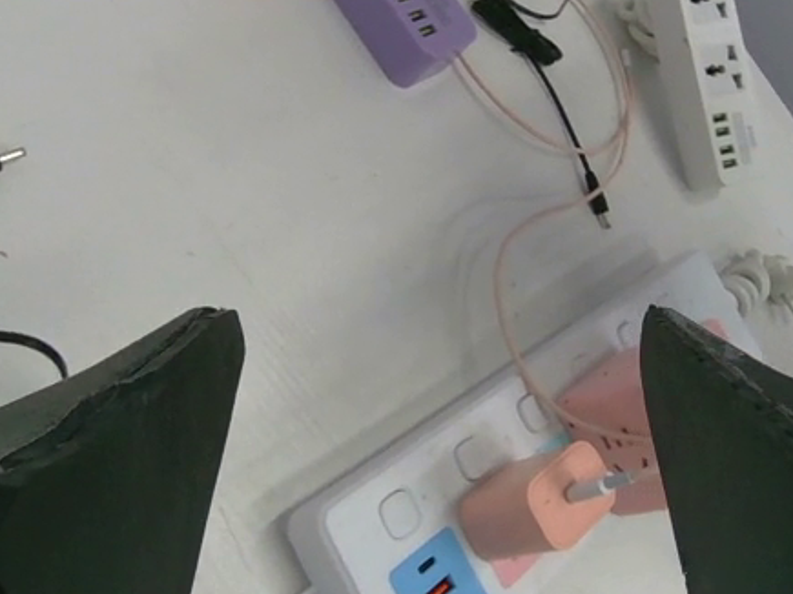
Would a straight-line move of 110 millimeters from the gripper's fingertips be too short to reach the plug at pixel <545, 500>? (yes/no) Yes.
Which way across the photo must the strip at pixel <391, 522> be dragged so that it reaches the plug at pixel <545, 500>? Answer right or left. right
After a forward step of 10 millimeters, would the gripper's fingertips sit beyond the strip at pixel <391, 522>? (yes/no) No.
